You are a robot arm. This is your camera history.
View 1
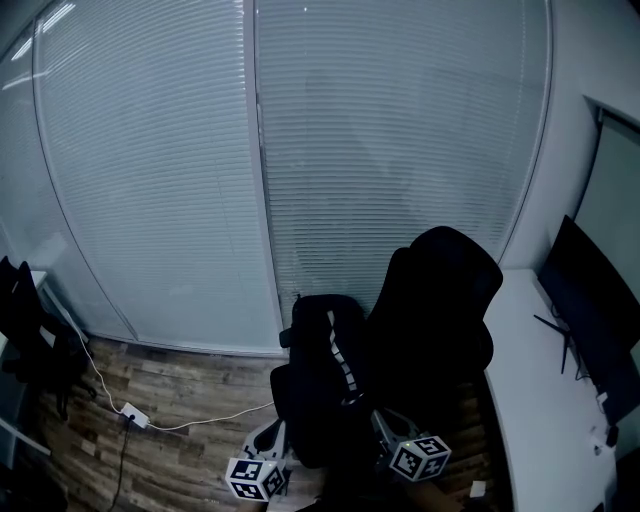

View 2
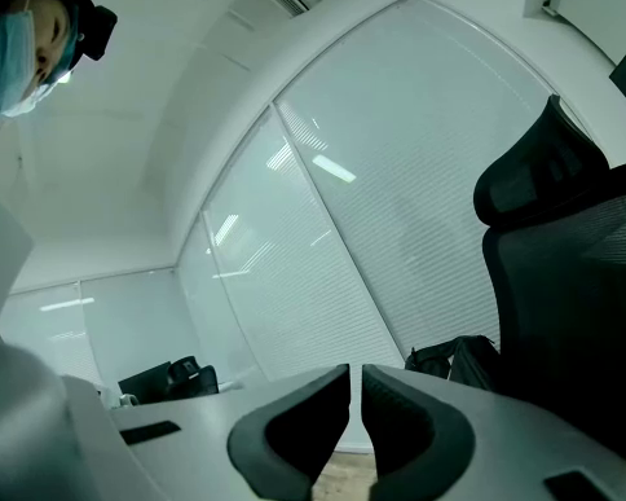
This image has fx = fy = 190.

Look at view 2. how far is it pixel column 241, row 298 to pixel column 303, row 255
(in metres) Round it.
roughly 0.8 metres
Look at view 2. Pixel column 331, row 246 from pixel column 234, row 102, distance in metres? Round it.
roughly 1.7 metres
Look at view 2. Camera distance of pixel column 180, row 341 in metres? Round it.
roughly 2.2 metres
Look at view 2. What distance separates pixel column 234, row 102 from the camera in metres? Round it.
roughly 1.6 metres
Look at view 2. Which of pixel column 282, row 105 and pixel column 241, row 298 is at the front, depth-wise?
pixel column 282, row 105
